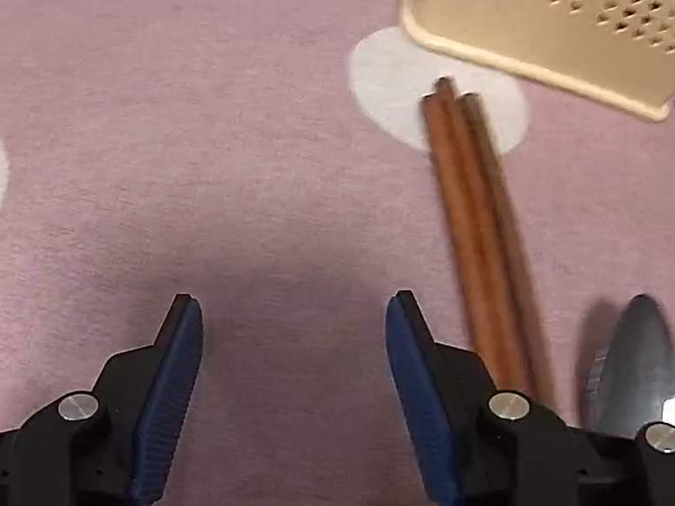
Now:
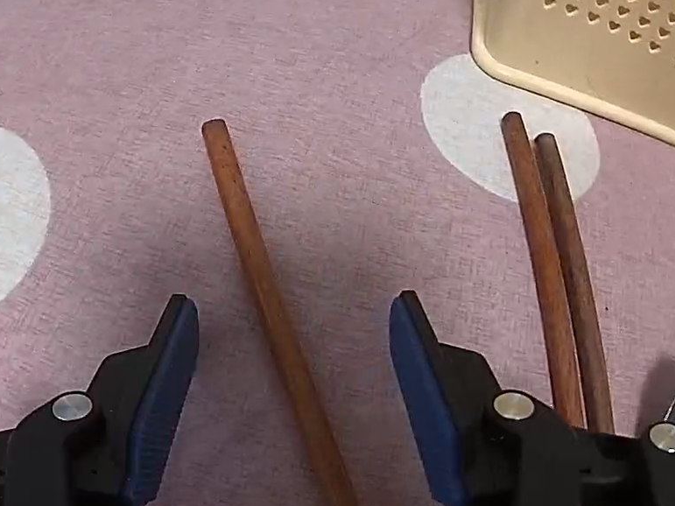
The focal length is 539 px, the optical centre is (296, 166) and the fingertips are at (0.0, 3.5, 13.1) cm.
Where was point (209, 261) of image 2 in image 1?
[152, 217]
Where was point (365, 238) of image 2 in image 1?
[296, 191]
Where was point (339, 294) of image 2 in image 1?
[274, 244]
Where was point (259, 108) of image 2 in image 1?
[199, 81]
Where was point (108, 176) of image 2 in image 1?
[58, 147]
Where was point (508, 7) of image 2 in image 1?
out of view
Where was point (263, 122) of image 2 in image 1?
[202, 93]
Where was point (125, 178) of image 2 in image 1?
[74, 147]
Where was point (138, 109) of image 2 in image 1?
[88, 88]
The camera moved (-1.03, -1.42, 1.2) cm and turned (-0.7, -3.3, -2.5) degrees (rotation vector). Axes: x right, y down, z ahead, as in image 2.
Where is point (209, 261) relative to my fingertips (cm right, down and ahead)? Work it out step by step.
Same point in image 1: (152, 217)
Lens distortion: small
With the camera's turn undone = (152, 217) rotated by (0.7, 3.3, 2.5) degrees = (183, 204)
Disparity in y = 204 - 261 = -57 px
Pixels from centre = 204 - 166 = 38 px
Depth = (focal length * move down - pixels from centre * move ahead) / disparity = (539 * (-1.42) - 38 * 1.2) / (-57) = (-765.38 - 45.6) / (-57) = -810.98 / (-57) = 14.2 cm
Right of the camera = (x - centre x) * depth / focal length = (209 - 296) * 14.2 / 539 = -2.3 cm
Down from the camera = (y - centre y) * depth / focal length = (261 - 166) * 14.2 / 539 = 2.5 cm
From the fingertips = (right, down, depth) - fingertips = (-2.3, 2.5, 14.2) - (0.0, 3.5, 13.1) = (-2.3, -1.0, 1.1) cm
Between the fingers? maybe
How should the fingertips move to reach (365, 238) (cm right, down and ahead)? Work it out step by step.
Same point in image 1: (296, 191)
Lens distortion: small
With the camera's turn undone = (296, 191) rotated by (0.7, 3.3, 2.5) degrees = (326, 185)
Disparity in y = 185 - 238 = -53 px
Pixels from centre = 185 - 166 = 19 px
Depth = (focal length * move down - pixels from centre * move ahead) / disparity = (539 * (-1.42) - 19 * 1.2) / (-53) = (-765.38 - 22.8) / (-53) = -788.18 / (-53) = 14.9 cm
Right of the camera = (x - centre x) * depth / focal length = (365 - 296) * 14.9 / 539 = 1.9 cm
Down from the camera = (y - centre y) * depth / focal length = (238 - 166) * 14.9 / 539 = 2.0 cm
From the fingertips = (right, down, depth) - fingertips = (1.9, 2.0, 14.9) - (0.0, 3.5, 13.1) = (1.9, -1.5, 1.8) cm
Between the fingers? no
